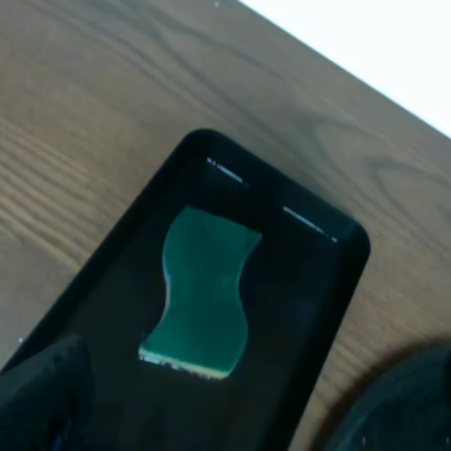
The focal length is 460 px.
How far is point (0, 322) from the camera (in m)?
0.319
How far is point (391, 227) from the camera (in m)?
0.461
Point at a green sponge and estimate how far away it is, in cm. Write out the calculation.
Pixel: (198, 290)
Endpoints: (186, 371), (223, 218)
Size in the image = sqrt((223 - 186)^2 + (371 - 218)^2) = 157 px
True size: about 11.8 cm
Depth = focal length * true size / size in the image = 460 * 11.8 / 157 = 34.6 cm
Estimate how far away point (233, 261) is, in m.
0.359
